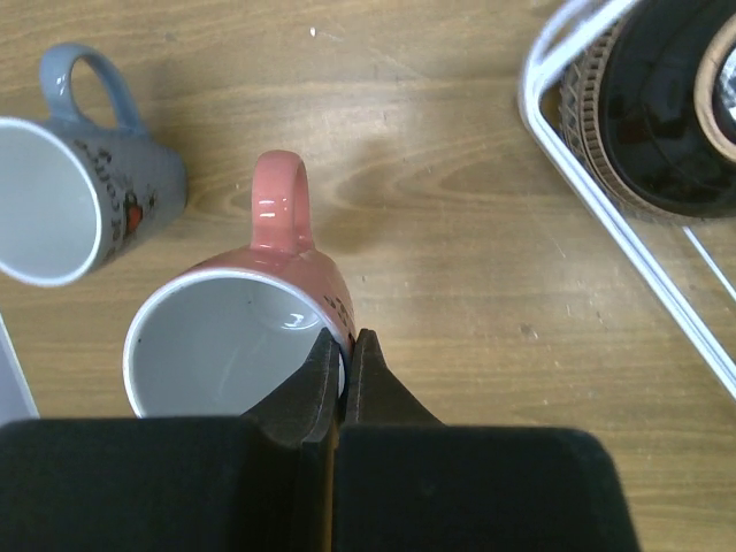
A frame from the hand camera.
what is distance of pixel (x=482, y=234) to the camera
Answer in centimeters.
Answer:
About 24.6 centimeters
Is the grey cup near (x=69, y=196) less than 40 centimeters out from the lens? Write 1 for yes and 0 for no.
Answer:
1
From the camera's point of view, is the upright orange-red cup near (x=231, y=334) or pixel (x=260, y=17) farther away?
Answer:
Pixel (x=260, y=17)
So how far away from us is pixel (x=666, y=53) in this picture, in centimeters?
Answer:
About 14.8 centimeters
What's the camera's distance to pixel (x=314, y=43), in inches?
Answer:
About 8.9 inches
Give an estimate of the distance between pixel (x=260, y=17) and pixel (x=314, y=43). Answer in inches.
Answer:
About 1.2 inches
